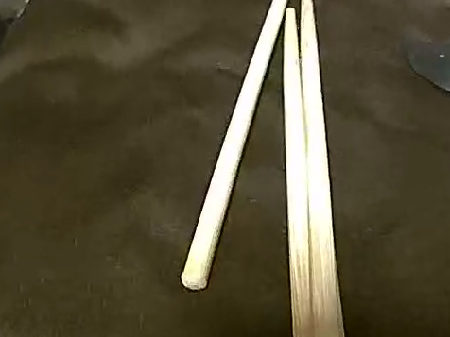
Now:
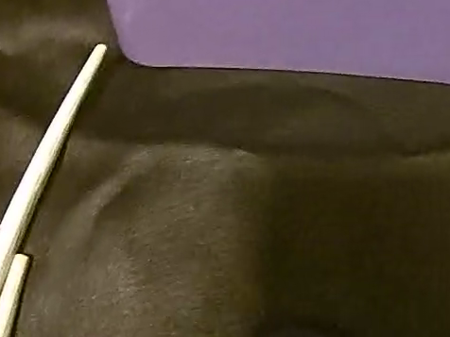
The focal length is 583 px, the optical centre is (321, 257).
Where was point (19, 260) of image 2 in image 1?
[285, 8]
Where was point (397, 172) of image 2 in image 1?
out of view
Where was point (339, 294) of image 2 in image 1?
out of view
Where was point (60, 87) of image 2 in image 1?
out of view
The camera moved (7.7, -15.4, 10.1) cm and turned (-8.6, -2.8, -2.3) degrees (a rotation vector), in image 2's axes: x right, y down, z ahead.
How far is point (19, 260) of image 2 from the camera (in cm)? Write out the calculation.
Same point in image 1: (285, 8)
Lens distortion: too large to triangulate
Estimated depth ≈ 13.3 cm
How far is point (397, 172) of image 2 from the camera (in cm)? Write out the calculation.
Same point in image 1: out of view, so can't triangulate
Estimated depth ≈ 15.6 cm
